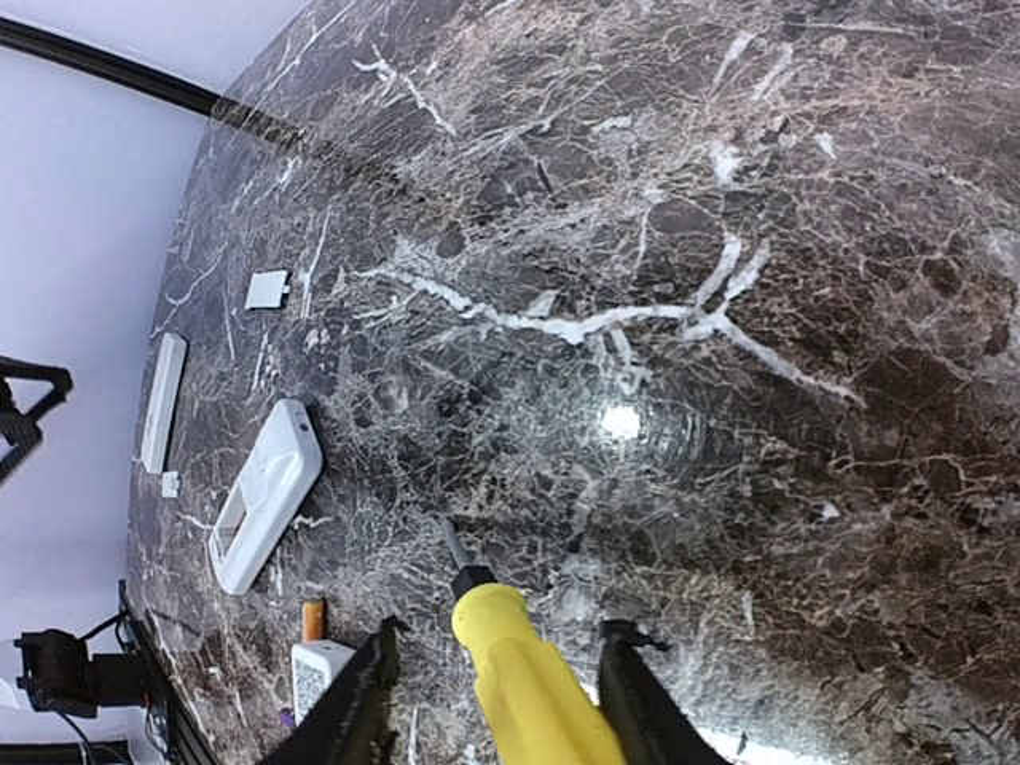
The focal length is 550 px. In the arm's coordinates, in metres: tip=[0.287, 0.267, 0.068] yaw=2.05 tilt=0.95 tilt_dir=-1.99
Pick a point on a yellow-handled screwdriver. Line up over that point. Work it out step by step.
Yellow-handled screwdriver: at (544, 717)
Going straight down, the gripper lands at: (496, 660)
Error right in the picture ≈ 0.016 m
Error up in the picture ≈ -0.007 m
Picture right, in the arm's axes = (cos(yaw), sin(yaw)) = (cos(2.05), sin(2.05)) = (-0.461, 0.887)
Picture up, in the arm's axes = (-sin(yaw), cos(yaw)) = (-0.887, -0.461)
Move = error right × picture right + error up × picture up = 0.016 × (-0.461, 0.887) + (-0.007) × (-0.887, -0.461) = (-0.001, 0.017) m
Goal = tip + move = (0.287, 0.267) + (-0.001, 0.017) = (0.286, 0.284) m
Distance to move = √((-0.001)² + 0.017²) = 0.017 m
Lined up before moving (within 0.02 m)? 0.017 < 0.02, so yes
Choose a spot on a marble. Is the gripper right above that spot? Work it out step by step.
Marble: at (657, 271)
Going straight down, the gripper lands at: (496, 660)
Error right in the picture ≈ 0.011 m
Error up in the picture ≈ 0.096 m
Picture right, in the arm's axes = (cos(yaw), sin(yaw)) = (cos(2.05), sin(2.05)) = (-0.461, 0.887)
Picture up, in the arm's axes = (-sin(yaw), cos(yaw)) = (-0.887, -0.461)
Move = error right × picture right + error up × picture up = 0.011 × (-0.461, 0.887) + 0.096 × (-0.887, -0.461) = (-0.090, -0.034) m
Goal = tip + move = (0.287, 0.267) + (-0.090, -0.034) = (0.197, 0.233) m
Distance to move = √((-0.090)² + (-0.034)²) = 0.096 m
Lined up (within 0.02 m)? 0.096 ≥ 0.02, so no
